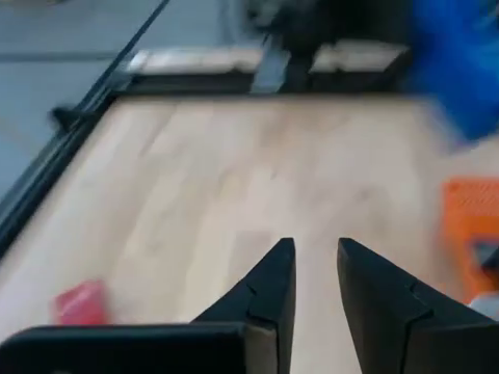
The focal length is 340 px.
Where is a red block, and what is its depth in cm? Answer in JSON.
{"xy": [82, 301], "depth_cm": 35.7}
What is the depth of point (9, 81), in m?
2.451
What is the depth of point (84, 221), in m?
0.461
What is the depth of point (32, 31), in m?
3.002
